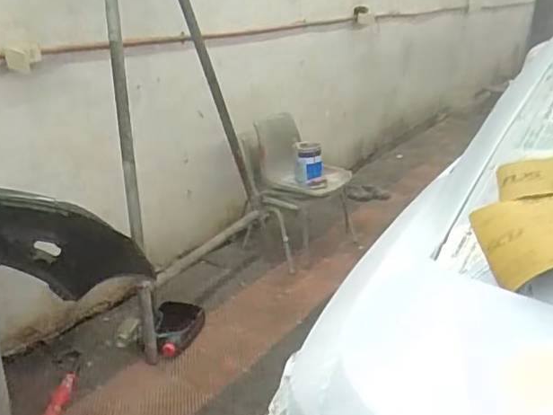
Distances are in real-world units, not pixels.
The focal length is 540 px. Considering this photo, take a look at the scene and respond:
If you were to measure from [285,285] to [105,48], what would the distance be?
1.383 metres

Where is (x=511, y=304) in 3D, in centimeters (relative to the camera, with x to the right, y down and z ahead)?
(30.6, 12.6, 68.0)

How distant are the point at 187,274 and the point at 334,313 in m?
2.150

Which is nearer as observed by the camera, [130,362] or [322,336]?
[322,336]

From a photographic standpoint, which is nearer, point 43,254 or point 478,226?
point 478,226

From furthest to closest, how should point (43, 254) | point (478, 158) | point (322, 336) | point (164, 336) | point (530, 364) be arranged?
point (164, 336) → point (43, 254) → point (478, 158) → point (322, 336) → point (530, 364)

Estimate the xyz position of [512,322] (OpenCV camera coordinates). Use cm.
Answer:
(28.9, 14.1, 64.0)

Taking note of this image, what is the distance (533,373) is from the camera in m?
0.551

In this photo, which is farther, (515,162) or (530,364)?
(515,162)

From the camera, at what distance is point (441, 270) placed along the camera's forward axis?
2.565 ft

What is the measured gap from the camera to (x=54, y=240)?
1.984m

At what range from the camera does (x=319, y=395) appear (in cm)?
61.8

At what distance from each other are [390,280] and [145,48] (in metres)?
2.086

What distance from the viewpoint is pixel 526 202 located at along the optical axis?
79.7 cm

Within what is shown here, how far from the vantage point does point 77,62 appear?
7.311 feet

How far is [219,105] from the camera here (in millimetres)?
2767

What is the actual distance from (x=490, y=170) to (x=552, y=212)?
171mm

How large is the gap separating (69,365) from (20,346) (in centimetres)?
32.7

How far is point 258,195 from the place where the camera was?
296.6 centimetres

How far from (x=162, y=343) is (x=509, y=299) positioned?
1.845 meters

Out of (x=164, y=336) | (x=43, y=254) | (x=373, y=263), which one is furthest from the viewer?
(x=164, y=336)

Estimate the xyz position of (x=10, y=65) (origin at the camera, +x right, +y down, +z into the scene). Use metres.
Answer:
(-0.947, -0.508, 2.001)

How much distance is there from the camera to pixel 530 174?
83.8cm
